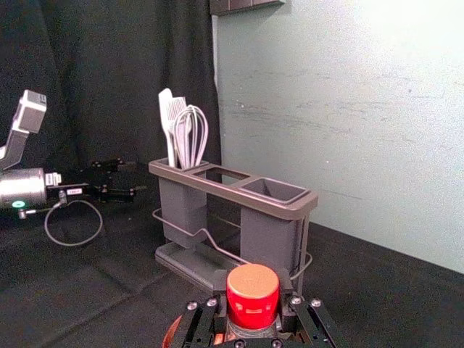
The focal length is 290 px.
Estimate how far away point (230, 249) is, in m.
0.49
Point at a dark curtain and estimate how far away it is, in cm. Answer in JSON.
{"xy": [122, 95], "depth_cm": 90.4}
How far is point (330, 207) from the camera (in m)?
0.87
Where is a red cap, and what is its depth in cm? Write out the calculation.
Pixel: (254, 296)
Edge pixels: (227, 296), (280, 296)
Span in pixels = 280 - 227 = 53 px
Physical span ≈ 2.6 cm
Depth = focal length * physical span / span in pixels = 290 * 2.6 / 53 = 14.2 cm
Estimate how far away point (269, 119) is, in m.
0.93
